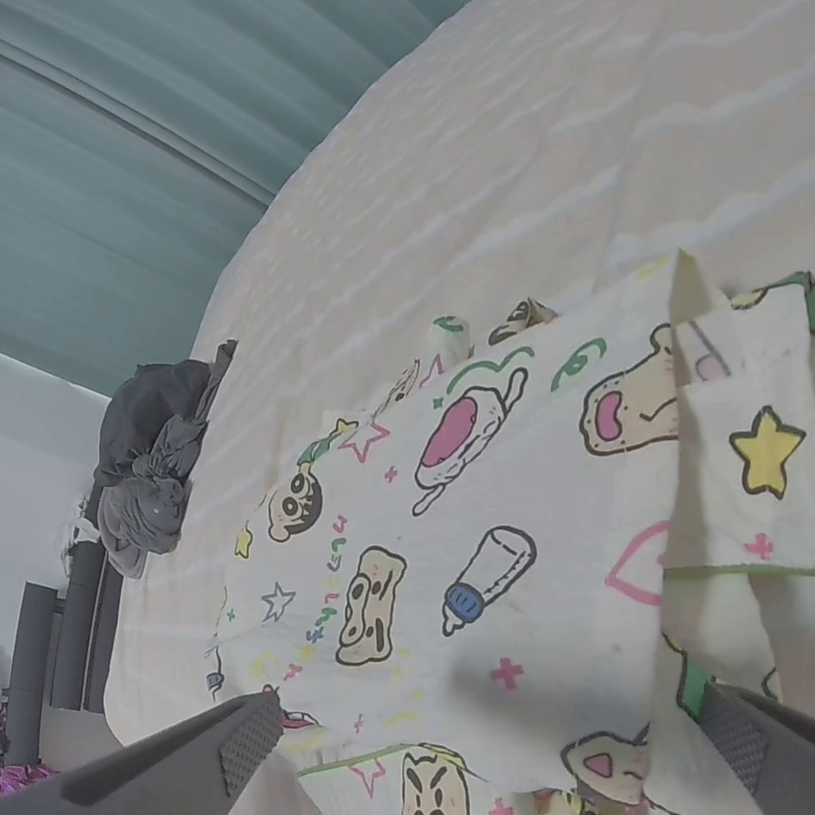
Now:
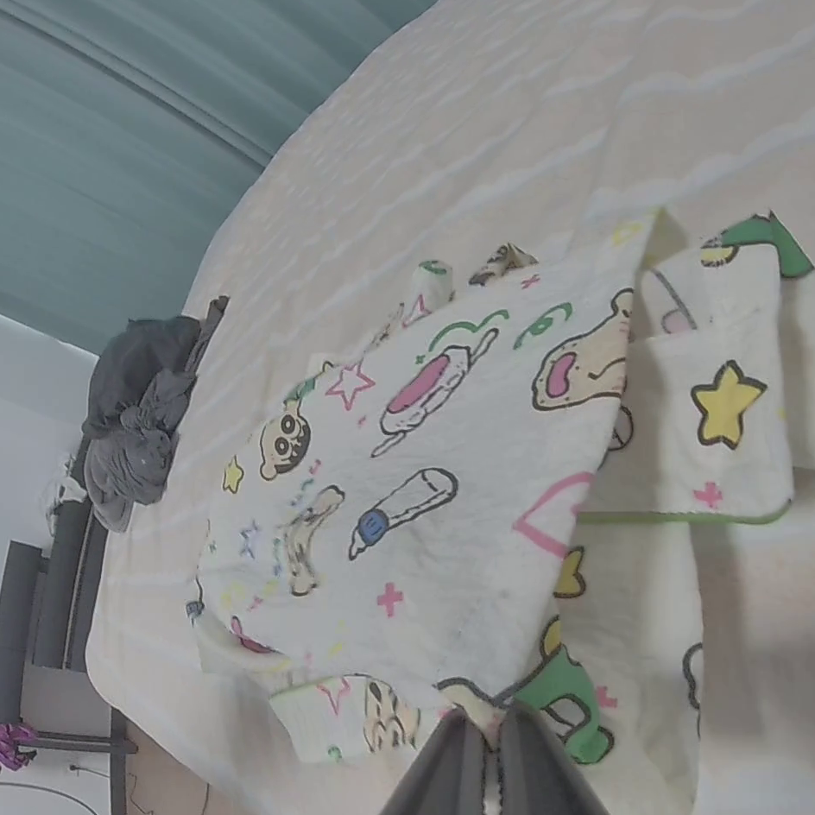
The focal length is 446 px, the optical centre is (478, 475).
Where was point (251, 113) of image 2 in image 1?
[251, 153]
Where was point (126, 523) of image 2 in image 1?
[141, 571]
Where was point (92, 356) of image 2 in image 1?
[103, 399]
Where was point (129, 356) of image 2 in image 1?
[139, 403]
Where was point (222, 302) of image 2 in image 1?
[230, 346]
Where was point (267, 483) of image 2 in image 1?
[280, 545]
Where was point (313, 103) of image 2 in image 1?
[313, 141]
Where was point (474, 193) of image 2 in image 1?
[484, 237]
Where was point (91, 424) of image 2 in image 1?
[103, 471]
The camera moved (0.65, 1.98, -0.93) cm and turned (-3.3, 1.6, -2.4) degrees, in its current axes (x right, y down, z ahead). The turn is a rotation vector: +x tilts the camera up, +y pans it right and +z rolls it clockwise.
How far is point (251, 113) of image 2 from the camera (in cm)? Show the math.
In image 1: (251, 153)
Lens distortion: too large to triangulate
Depth by eye ≈ 113.4 cm
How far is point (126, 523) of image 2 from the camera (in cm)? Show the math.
In image 1: (141, 571)
Lens distortion: too large to triangulate
Depth by eye ≈ 73.8 cm
